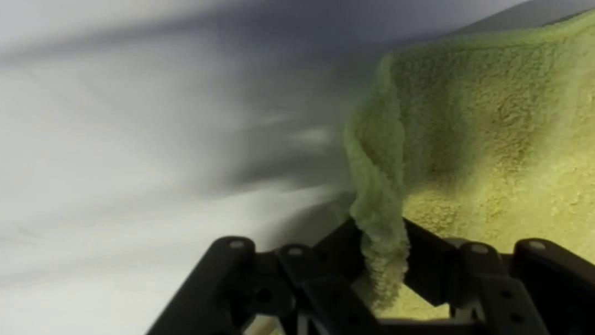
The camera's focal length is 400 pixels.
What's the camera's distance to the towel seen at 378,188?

About 13.9 cm

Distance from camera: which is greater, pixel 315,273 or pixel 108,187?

Pixel 108,187

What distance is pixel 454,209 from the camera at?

About 17.0 cm

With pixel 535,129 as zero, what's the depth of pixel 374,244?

About -2.1 cm

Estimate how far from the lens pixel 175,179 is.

About 16.5 cm

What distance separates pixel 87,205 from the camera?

About 16.6 cm

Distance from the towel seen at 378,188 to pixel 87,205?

About 11.8 cm

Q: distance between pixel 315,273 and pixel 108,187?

About 9.9 cm

